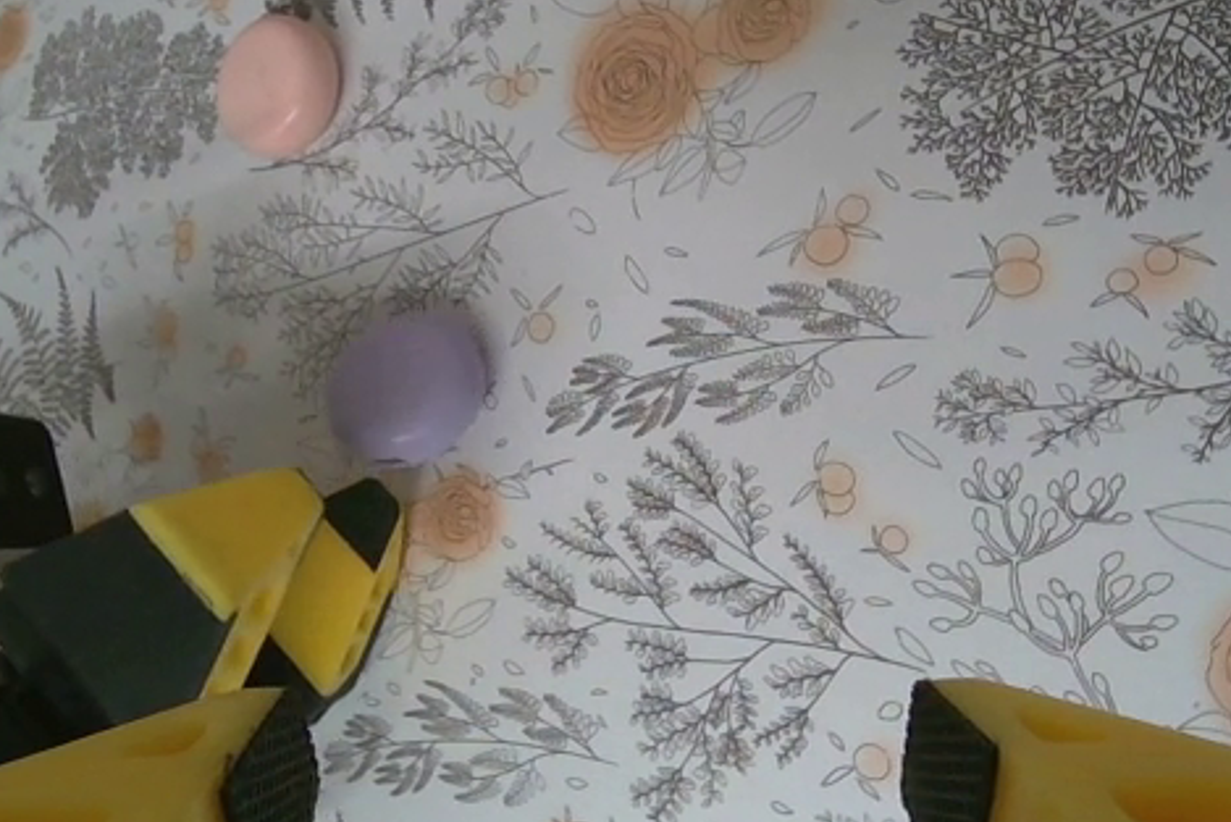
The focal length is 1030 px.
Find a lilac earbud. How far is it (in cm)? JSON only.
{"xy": [408, 387], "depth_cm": 30.5}
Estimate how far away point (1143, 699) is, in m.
0.223
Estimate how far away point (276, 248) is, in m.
0.368
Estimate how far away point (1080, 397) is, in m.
0.234
